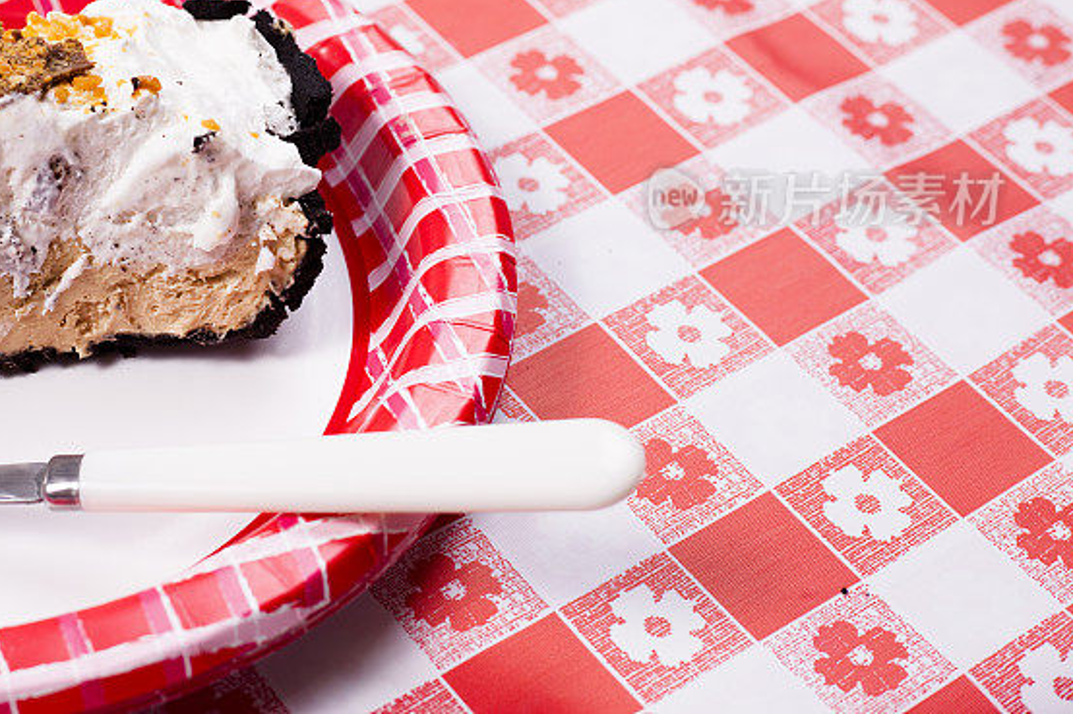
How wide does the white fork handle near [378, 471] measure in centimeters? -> 1.4 centimetres.
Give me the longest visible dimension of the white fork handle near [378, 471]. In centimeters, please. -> 9.9 centimetres.
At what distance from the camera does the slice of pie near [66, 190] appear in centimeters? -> 46.4 centimetres.
